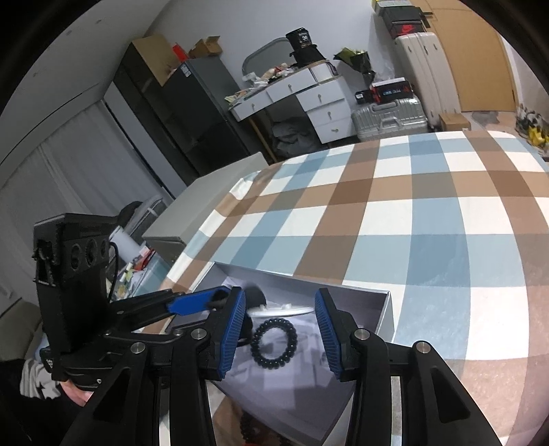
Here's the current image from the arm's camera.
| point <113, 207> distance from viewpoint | 8.0 ft |
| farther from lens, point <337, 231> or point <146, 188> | point <146, 188> |
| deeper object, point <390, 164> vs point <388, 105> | point <388, 105> |
